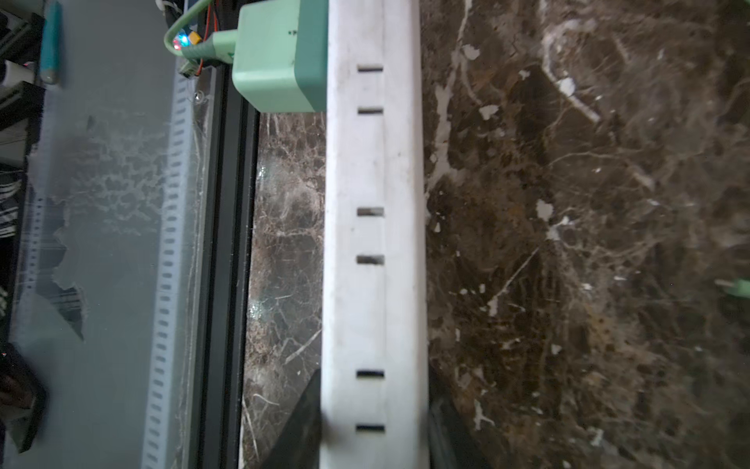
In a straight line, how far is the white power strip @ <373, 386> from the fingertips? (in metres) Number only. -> 0.031
